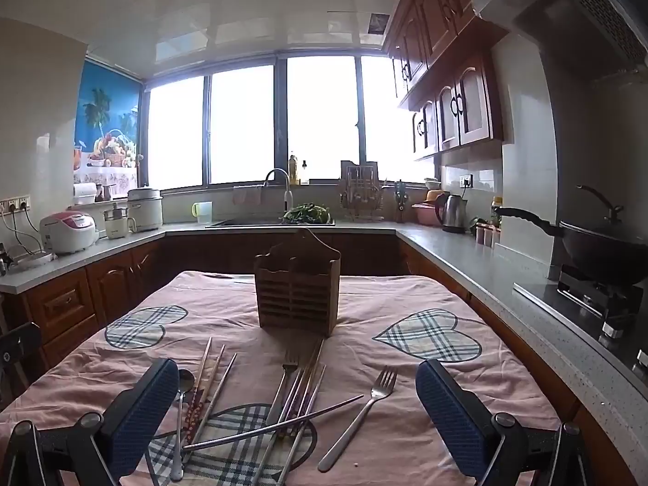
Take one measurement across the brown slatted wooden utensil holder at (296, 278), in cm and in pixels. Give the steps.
Real span ≈ 18.7 cm
Opposite edges: (293, 327), (299, 229)
Apparent span = √((299 - 293)² + (327 - 229)²) = 98 px
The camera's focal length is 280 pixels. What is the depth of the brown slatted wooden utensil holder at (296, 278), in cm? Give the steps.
Depth = focal length × real span / apparent span = 280 × 18.7 / 98 = 53.4 cm
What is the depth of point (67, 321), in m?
0.898
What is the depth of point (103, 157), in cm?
173.6
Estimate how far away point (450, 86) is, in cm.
104.7
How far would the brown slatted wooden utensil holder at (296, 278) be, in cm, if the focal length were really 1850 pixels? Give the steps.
Depth = focal length × real span / apparent span = 1850 × 18.7 / 98 = 353.0 cm
